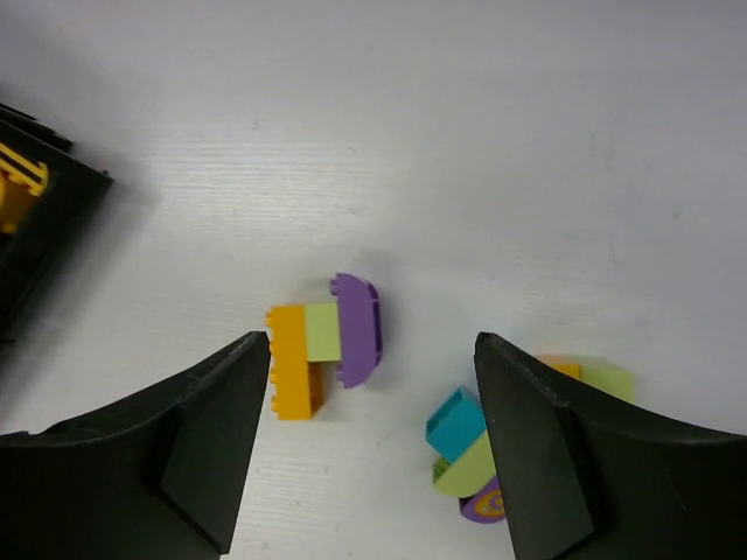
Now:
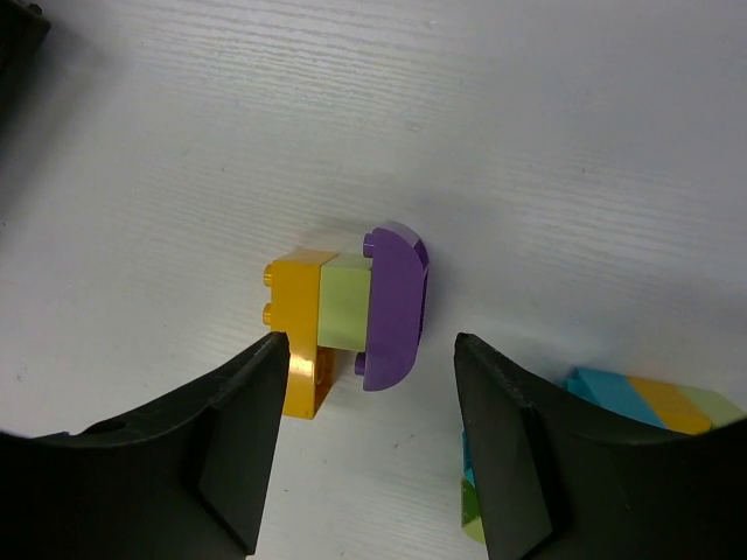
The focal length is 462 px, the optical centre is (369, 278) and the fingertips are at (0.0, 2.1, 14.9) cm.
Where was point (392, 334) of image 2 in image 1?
[358, 345]
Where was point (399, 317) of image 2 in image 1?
[361, 331]
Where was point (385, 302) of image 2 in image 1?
[350, 322]
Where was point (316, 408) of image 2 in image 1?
[313, 414]
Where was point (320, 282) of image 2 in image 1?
[304, 316]
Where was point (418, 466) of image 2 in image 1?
[398, 458]
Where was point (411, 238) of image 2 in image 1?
[362, 279]
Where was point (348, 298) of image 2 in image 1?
[324, 324]
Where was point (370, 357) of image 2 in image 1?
[345, 364]
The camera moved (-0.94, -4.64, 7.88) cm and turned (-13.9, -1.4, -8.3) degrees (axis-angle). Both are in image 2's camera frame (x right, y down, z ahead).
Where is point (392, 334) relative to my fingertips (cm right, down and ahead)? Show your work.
Match in image 1: (358, 345)
Lens distortion: small
Without the rotation = (358, 345) rotated by (13.9, 1.4, 8.3) degrees = (368, 231)
Shift in y = 231 - 334 = -103 px
Pixels from centre = 231 - 278 = -47 px
Depth = (focal length × move down - pixels from centre × move ahead) / shift = (462 × (-4.64) - (-47) × 7.88) / (-103) = (-2143.68 - (-370.36)) / (-103) = -1773.32 / (-103) = 17.2 cm
Right of the camera = (x - centre x) × depth / focal length = (392 - 369) × 17.2 / 462 = 0.9 cm
Down from the camera = (y - centre y) × depth / focal length = (334 - 278) × 17.2 / 462 = 2.1 cm
From the fingertips = (right, down, depth) - fingertips = (0.9, 2.1, 17.2) - (0.0, 2.1, 14.9) = (0.9, 0.0, 2.3) cm
If I closed now, would that point be between the fingertips? maybe
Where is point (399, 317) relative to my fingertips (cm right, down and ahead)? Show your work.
Match in image 1: (361, 331)
Lens distortion: small
Without the rotation = (361, 331) rotated by (13.9, 1.4, 8.3) degrees = (373, 218)
Shift in y = 218 - 317 = -99 px
Pixels from centre = 218 - 278 = -60 px
Depth = (focal length × move down - pixels from centre × move ahead) / shift = (462 × (-4.64) - (-60) × 7.88) / (-99) = (-2143.68 - (-472.8)) / (-99) = -1670.88 / (-99) = 16.9 cm
Right of the camera = (x - centre x) × depth / focal length = (399 - 369) × 16.9 / 462 = 1.1 cm
Down from the camera = (y - centre y) × depth / focal length = (317 - 278) × 16.9 / 462 = 1.4 cm
From the fingertips = (right, down, depth) - fingertips = (1.1, 1.4, 16.9) - (0.0, 2.1, 14.9) = (1.1, -0.7, 2.0) cm
If I closed now, would that point be between the fingertips? no
